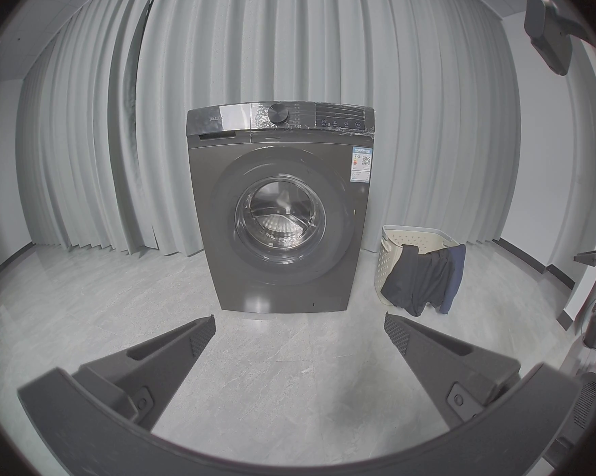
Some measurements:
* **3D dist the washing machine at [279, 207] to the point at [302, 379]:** 24.0 inches
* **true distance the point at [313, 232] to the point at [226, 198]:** 12.2 inches
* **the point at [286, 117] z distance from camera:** 16.8 inches
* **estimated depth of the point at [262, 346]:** 25.2 inches
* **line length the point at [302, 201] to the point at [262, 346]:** 23.0 inches
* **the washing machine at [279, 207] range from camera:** 22.8 inches
